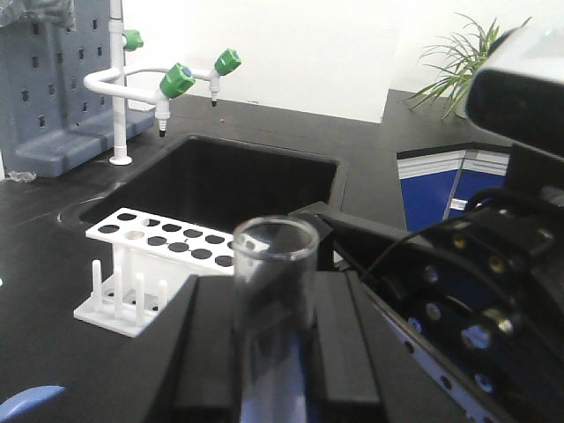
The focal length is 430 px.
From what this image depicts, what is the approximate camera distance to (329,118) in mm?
1415

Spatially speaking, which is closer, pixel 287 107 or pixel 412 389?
pixel 412 389

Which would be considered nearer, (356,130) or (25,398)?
(25,398)

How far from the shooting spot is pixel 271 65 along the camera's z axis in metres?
1.427

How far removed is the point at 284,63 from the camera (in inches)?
55.65

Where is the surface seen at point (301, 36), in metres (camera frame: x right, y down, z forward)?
(0.091, -0.489, 1.366)

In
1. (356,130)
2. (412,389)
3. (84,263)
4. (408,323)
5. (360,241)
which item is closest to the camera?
(412,389)

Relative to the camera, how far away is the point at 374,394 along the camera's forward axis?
76 mm

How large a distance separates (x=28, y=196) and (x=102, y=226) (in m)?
0.323

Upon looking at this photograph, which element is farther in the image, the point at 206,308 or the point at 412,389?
the point at 206,308

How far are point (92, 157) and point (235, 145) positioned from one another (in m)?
0.336

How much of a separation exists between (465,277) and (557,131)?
59 millimetres

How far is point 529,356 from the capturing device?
147mm

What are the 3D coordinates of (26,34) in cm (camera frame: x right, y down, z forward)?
(-42.9, -27.5, 76.1)

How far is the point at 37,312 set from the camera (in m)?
0.498

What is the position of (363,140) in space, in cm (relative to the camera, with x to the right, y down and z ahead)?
(25.9, -14.8, 124.2)

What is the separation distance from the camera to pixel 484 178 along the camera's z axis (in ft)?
4.579

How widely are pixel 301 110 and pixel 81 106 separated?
2.385 feet

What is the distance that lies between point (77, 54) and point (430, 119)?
1.156 m

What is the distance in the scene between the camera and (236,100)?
4.921ft

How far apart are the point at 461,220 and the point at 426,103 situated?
5.637 ft

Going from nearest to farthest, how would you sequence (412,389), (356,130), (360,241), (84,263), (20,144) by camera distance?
1. (412,389)
2. (360,241)
3. (84,263)
4. (20,144)
5. (356,130)

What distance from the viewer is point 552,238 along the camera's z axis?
156mm
